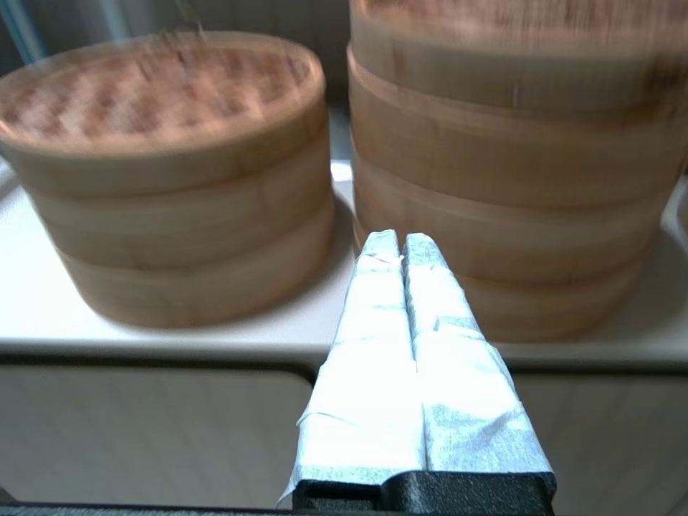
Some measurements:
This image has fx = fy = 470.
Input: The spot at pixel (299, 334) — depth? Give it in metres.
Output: 0.411 metres.
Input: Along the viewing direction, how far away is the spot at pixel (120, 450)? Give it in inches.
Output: 21.1 inches.
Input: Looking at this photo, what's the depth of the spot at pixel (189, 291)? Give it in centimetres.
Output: 39.3 centimetres.
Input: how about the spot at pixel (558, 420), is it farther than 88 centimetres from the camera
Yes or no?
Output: No.
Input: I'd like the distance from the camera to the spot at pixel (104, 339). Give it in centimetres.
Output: 41.4 centimetres.
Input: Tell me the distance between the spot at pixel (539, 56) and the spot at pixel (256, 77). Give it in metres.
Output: 0.244 metres.
